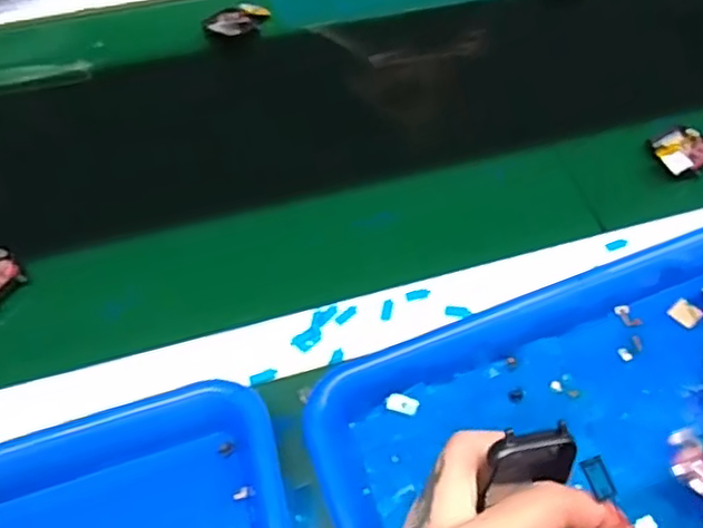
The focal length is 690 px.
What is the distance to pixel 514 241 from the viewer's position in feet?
2.34

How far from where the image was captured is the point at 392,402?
1.228 ft

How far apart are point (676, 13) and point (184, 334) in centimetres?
106.8

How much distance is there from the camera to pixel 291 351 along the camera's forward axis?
41.3 centimetres

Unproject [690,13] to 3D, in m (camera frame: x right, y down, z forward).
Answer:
(0.636, -0.472, 1.194)

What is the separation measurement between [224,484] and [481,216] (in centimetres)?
43.6

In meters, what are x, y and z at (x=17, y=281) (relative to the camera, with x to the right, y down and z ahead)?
(-0.201, 0.010, 0.475)

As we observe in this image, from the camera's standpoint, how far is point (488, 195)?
70.8cm

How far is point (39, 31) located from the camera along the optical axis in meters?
0.68

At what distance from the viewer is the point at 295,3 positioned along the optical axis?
0.71m

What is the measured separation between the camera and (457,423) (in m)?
0.36

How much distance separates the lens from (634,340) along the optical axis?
0.38 meters

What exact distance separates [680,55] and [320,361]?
1.16m

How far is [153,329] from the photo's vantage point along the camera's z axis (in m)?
0.70

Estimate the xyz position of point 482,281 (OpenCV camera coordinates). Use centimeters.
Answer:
(8.5, 1.1, 42.6)
